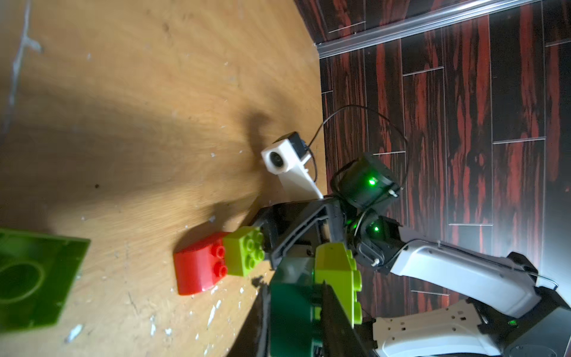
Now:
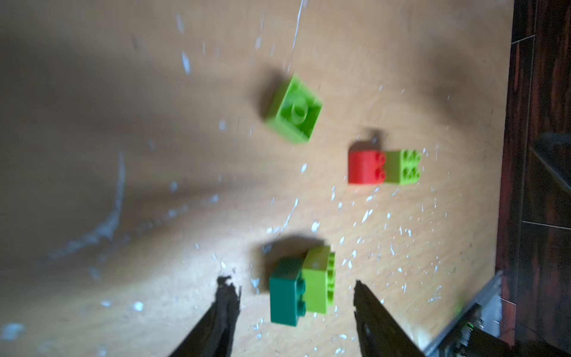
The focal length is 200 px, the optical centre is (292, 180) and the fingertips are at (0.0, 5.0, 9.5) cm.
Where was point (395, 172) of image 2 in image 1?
[237, 265]
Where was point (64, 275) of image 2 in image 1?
out of view
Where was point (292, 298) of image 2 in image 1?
out of view
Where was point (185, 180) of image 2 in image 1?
out of view
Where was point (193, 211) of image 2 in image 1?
out of view
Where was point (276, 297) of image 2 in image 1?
out of view
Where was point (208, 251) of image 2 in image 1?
out of view
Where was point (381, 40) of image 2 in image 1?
[206, 101]
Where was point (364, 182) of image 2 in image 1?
[200, 287]
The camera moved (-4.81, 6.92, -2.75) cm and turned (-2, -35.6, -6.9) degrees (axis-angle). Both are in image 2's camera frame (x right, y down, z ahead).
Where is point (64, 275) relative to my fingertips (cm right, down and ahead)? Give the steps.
Same point in image 1: out of view, so can't triangulate
Estimated depth ≈ 10.2 cm
Right of the camera ≈ -11.6 cm
Down from the camera ≈ 4.5 cm
From the fingertips = (right, down, depth) - fingertips = (-11.6, 4.5, 10.2) - (0.0, 5.0, 9.5) = (-11.6, -0.5, 0.7) cm
If I closed now, would that point be between the fingertips? no
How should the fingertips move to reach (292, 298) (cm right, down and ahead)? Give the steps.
Same point in image 1: out of view, so can't triangulate
Estimated depth ≈ 14.0 cm
Right of the camera ≈ 0.0 cm
Down from the camera ≈ 7.7 cm
From the fingertips = (right, down, depth) - fingertips = (0.0, 7.7, 14.0) - (0.0, 5.0, 9.5) = (0.0, 2.7, 4.5) cm
If I closed now, would that point be between the fingertips? no
